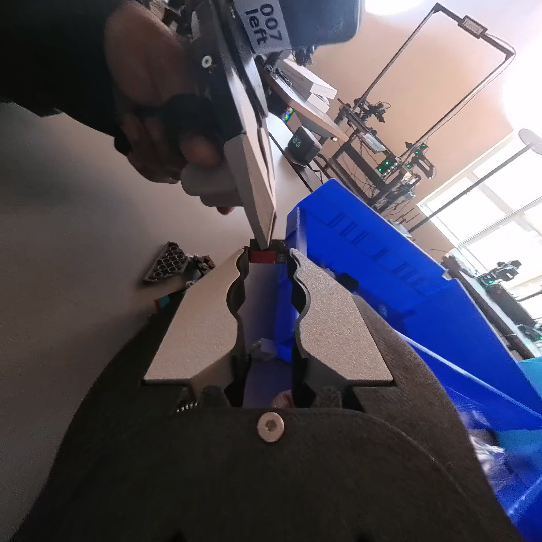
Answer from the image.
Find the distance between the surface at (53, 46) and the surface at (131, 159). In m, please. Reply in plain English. Around 0.067m, point to point.
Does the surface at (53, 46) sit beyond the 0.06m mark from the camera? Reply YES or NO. YES.
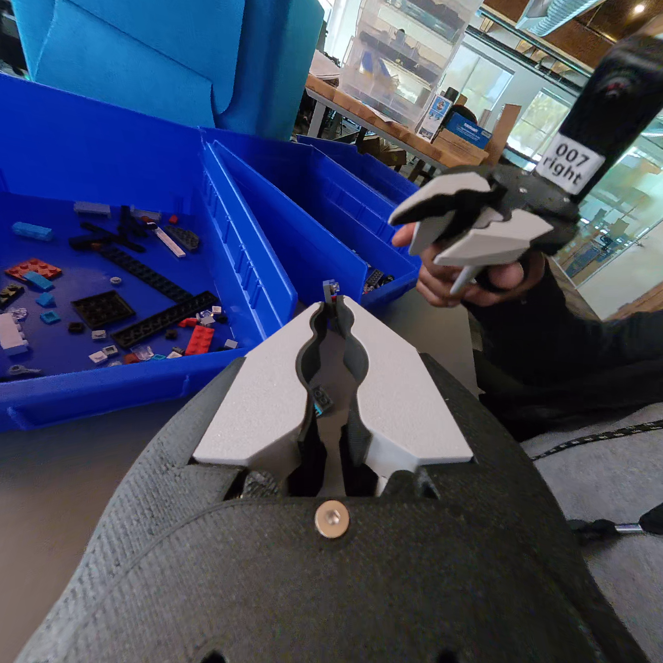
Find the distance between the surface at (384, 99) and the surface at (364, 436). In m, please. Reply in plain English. Around 1.603m, point to point.
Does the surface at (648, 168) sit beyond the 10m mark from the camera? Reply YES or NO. NO.
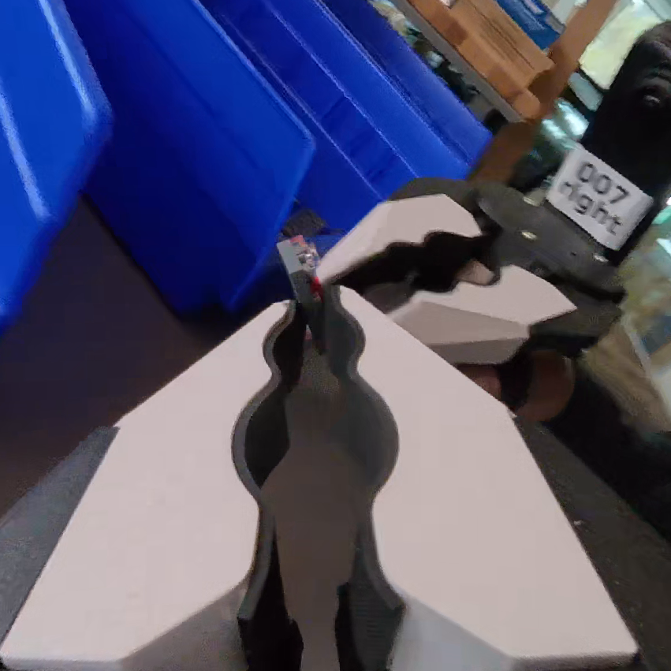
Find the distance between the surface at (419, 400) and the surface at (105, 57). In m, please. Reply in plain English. Around 0.231m, point to point.
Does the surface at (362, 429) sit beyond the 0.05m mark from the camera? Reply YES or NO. YES.
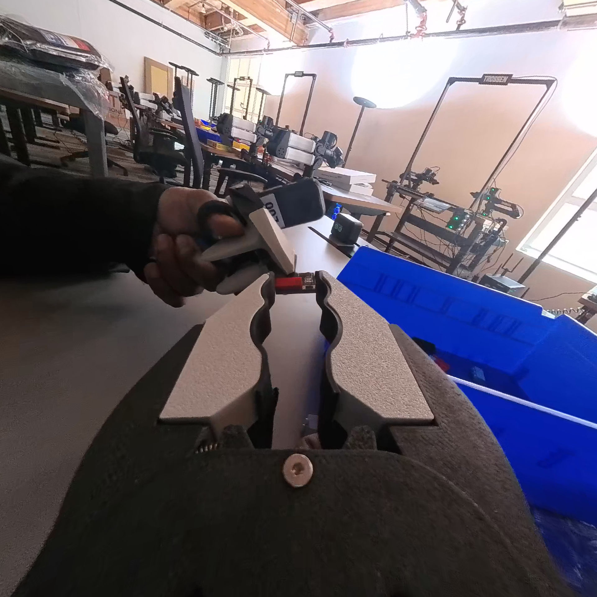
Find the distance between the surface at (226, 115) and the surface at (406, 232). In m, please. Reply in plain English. Around 3.005m, point to point.
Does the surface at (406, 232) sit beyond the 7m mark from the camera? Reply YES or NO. NO.
